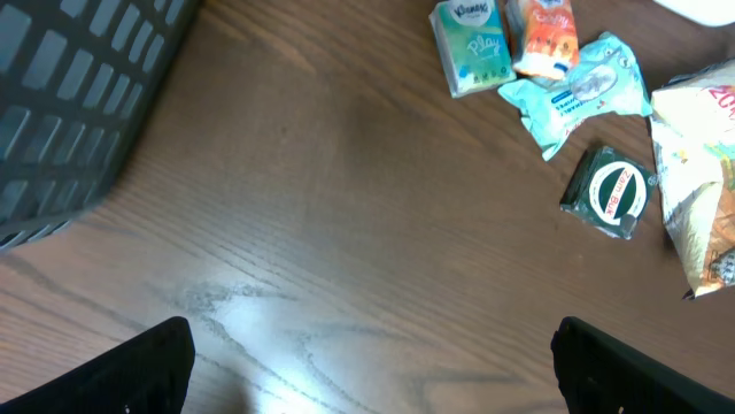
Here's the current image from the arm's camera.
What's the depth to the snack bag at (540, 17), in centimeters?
approx. 29.0 centimeters
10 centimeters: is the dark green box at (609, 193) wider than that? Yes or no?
no
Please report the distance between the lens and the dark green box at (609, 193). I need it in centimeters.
approx. 32.4 centimeters
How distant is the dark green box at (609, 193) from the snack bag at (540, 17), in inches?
approx. 6.3 inches
